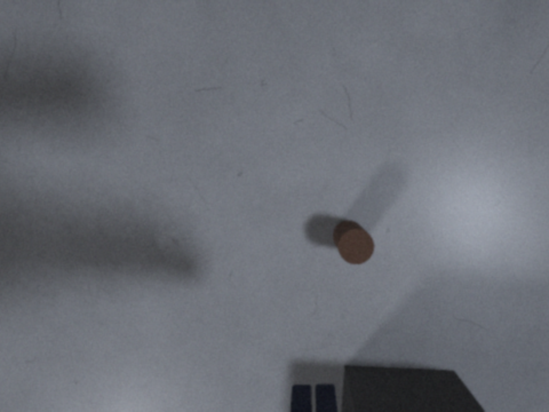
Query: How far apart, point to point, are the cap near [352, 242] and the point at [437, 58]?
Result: The distance is about 106 mm.
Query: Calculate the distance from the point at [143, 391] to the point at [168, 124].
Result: approx 146 mm
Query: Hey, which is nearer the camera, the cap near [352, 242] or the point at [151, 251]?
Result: The cap near [352, 242], it seems.
